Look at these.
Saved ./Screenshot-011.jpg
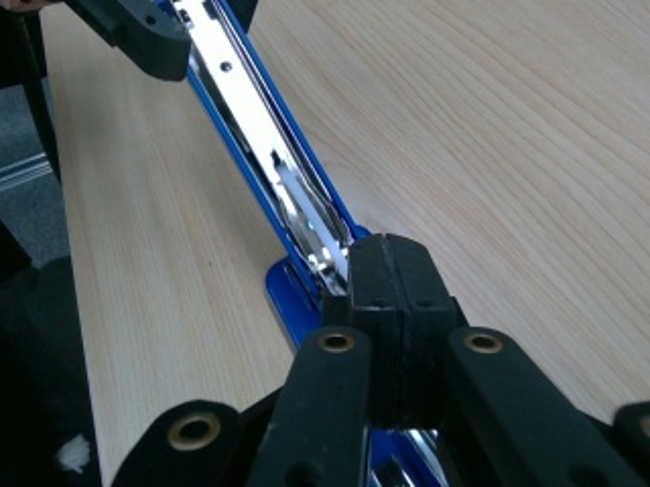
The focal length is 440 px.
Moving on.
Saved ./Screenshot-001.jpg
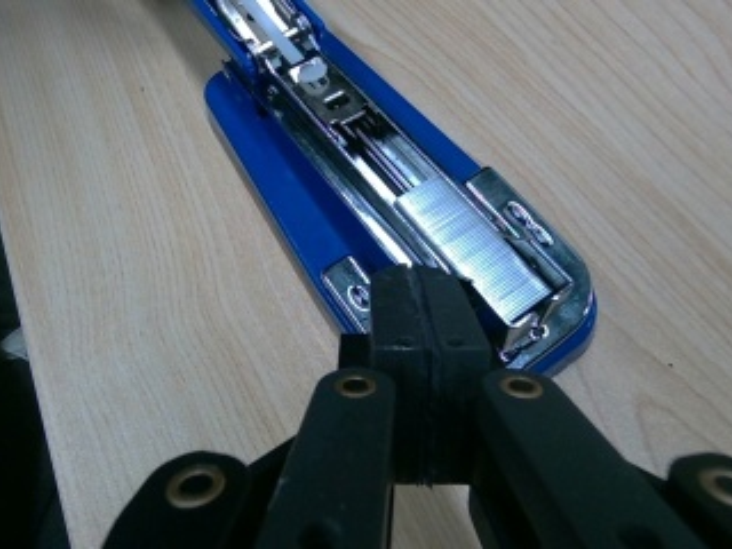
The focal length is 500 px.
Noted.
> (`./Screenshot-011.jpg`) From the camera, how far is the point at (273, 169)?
About 15.2 centimeters.
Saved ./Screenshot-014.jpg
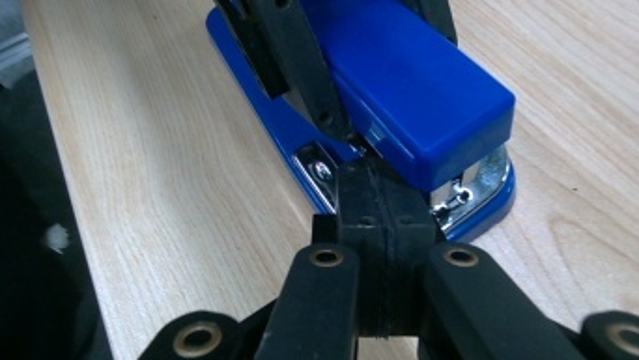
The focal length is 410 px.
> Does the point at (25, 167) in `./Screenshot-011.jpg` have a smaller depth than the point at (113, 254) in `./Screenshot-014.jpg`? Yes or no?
No.
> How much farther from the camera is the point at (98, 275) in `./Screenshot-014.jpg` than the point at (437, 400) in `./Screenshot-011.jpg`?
6.4 centimeters.
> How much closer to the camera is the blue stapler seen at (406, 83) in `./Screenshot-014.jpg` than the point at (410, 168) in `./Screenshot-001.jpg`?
3.8 centimeters.
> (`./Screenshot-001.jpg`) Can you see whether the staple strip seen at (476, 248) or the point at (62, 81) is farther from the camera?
The point at (62, 81).
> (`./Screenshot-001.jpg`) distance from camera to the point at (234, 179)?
About 15.6 centimeters.
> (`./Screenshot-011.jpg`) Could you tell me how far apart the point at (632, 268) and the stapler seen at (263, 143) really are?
About 15.0 centimeters.
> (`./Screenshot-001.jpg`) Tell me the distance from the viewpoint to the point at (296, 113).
About 13.1 centimeters.
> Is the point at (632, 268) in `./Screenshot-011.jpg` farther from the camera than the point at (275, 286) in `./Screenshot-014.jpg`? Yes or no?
Yes.
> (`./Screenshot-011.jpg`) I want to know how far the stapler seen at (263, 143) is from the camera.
About 15.1 centimeters.
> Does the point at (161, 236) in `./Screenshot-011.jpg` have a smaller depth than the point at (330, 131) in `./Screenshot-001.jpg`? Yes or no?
No.
